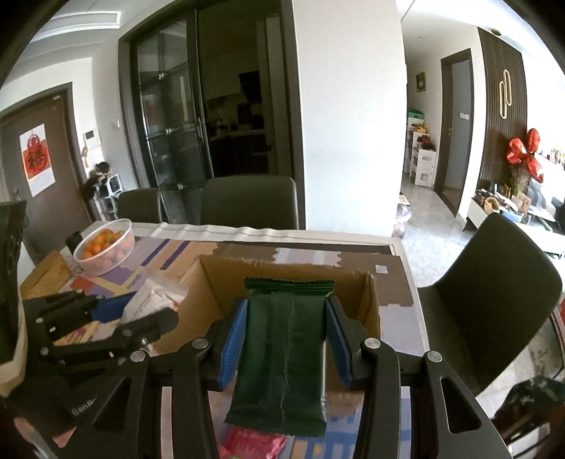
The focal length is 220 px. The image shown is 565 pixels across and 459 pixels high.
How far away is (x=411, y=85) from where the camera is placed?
2871 millimetres

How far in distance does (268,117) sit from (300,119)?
38.3cm

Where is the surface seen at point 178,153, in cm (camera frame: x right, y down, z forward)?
(-88.9, -74.2, 153.3)

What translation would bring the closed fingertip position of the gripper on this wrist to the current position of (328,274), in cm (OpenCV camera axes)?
(4.9, 0.0, 12.4)

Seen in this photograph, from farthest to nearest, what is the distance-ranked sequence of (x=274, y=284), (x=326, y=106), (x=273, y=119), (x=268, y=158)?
(x=268, y=158), (x=273, y=119), (x=326, y=106), (x=274, y=284)

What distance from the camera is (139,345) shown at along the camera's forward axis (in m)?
0.097

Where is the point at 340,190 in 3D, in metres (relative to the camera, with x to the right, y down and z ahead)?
(0.337, -0.321, 1.280)

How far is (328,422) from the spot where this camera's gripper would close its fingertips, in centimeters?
22.7

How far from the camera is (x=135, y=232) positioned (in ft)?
2.292

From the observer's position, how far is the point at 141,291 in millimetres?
140

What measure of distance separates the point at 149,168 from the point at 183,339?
1959mm

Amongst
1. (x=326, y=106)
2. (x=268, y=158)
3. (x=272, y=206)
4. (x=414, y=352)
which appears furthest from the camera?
(x=268, y=158)

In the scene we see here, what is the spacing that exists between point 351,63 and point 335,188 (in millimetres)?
773

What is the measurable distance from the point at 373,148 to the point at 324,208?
0.497m

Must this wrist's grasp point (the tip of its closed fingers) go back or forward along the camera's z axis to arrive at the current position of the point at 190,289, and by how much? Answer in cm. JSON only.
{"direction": "forward", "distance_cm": 13.9}

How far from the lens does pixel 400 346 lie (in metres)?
0.296

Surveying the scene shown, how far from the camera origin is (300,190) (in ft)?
4.398

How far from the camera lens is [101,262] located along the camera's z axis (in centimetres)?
47.8

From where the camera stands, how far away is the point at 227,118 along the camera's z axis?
3106 mm

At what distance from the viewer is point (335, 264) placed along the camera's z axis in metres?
0.486

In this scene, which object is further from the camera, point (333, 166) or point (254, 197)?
point (333, 166)

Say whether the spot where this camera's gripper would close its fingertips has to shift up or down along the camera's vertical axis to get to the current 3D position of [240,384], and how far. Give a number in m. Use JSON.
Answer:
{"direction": "down", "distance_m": 0.037}

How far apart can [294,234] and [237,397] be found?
52.2 centimetres

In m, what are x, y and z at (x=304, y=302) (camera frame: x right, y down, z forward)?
(0.010, 0.032, 0.116)

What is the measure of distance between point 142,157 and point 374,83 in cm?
193.3

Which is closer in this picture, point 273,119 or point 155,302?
point 155,302
